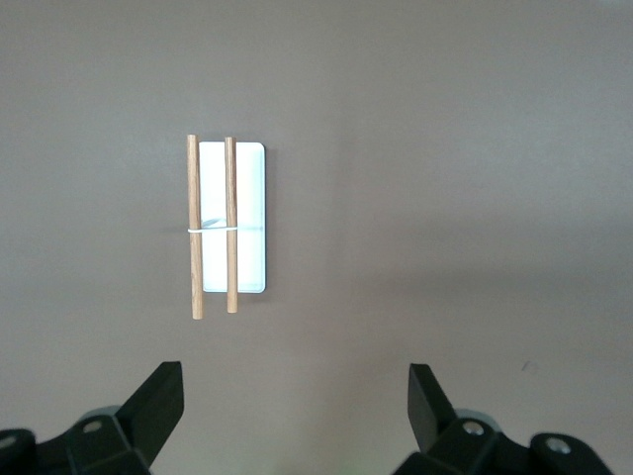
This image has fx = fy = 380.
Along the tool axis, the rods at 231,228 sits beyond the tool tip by 14.7 in.
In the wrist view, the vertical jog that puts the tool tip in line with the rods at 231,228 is 1.9 in up.
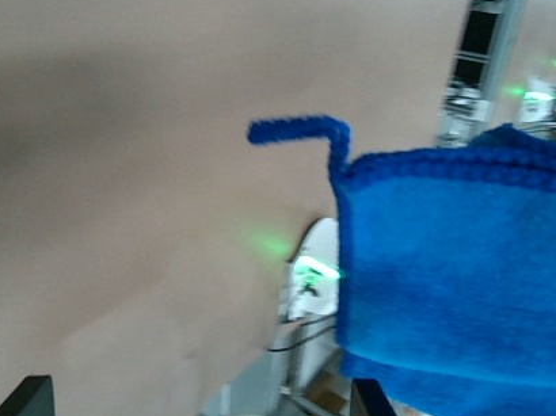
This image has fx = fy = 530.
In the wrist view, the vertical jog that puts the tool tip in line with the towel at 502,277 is 1.7 in up.
